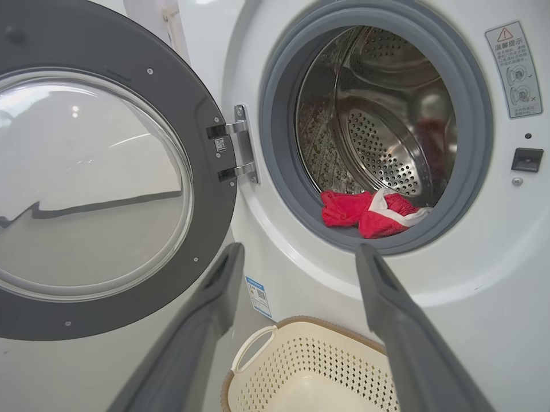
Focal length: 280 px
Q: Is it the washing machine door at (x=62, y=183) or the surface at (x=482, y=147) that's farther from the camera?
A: In terms of distance to the camera, between the washing machine door at (x=62, y=183) and the surface at (x=482, y=147) the larger belongs to the washing machine door at (x=62, y=183).
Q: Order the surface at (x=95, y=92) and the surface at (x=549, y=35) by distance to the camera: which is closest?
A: Between the surface at (x=95, y=92) and the surface at (x=549, y=35), the one closer to the camera is the surface at (x=549, y=35).
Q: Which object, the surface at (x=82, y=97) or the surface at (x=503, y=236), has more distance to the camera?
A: Between the surface at (x=82, y=97) and the surface at (x=503, y=236), the object deeper in the scene is the surface at (x=82, y=97).
